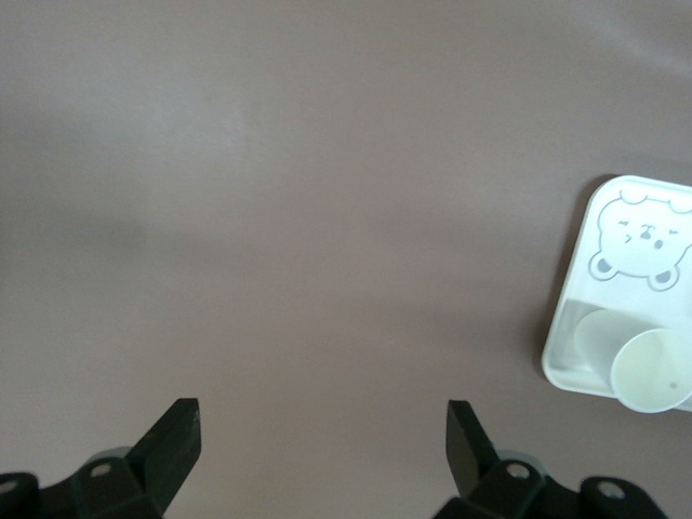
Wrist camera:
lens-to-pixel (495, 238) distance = 412 mm.
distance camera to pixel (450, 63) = 379 mm.
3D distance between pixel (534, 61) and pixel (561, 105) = 48 mm.
